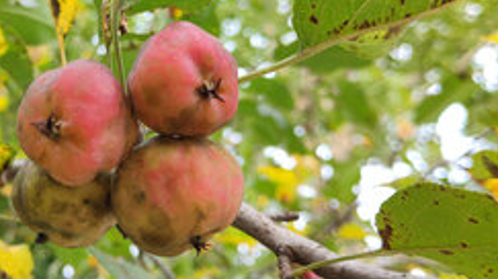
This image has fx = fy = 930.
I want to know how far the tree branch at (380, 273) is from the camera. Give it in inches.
approx. 8.7 in

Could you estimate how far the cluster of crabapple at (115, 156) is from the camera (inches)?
approx. 8.3 in

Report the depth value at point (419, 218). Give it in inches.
approx. 8.3 in

